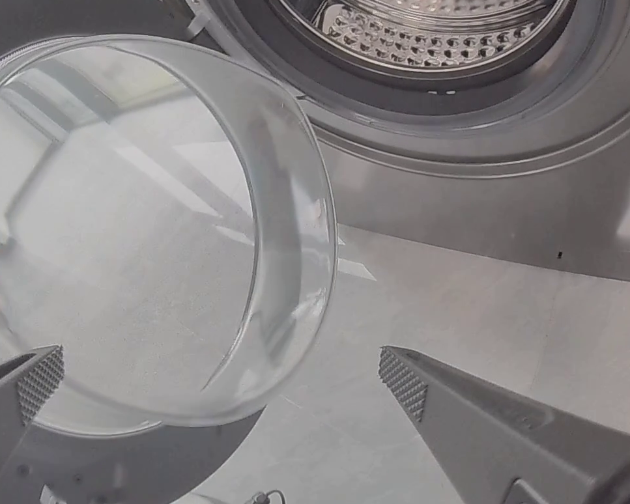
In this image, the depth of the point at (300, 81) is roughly 35.1 centimeters.
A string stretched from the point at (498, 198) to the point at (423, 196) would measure 10.5 centimeters.
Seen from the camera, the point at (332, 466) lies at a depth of 52.1 centimeters.
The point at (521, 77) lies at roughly 25.5 centimeters from the camera.
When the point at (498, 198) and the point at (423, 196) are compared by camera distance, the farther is the point at (423, 196).
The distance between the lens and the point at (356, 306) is 63.2 centimeters.
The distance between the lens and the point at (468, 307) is 54.1 centimeters.
